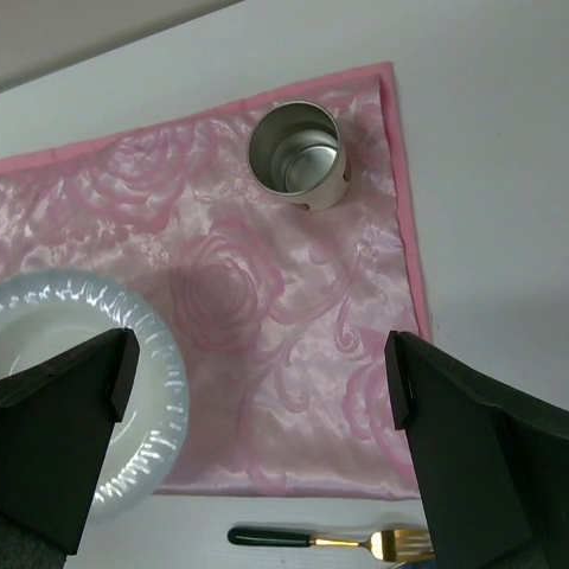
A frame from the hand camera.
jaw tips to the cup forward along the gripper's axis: 29.3 cm
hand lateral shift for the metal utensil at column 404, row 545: right: 11.2 cm
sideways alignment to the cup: right: 2.2 cm
